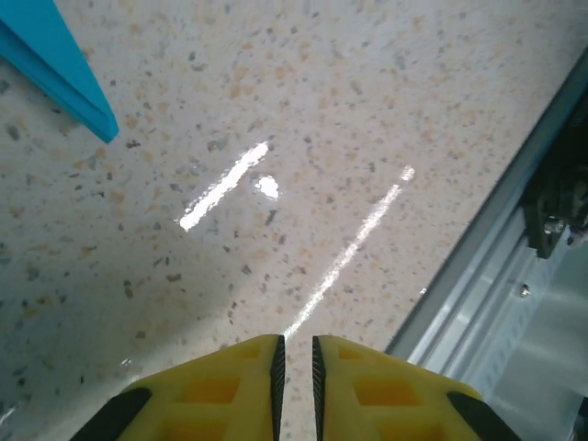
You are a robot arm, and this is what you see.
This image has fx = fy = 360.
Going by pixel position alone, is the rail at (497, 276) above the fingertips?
yes

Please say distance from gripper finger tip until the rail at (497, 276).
19.8 centimetres

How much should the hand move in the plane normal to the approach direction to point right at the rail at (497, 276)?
13.3 centimetres right / 6.9 centimetres down

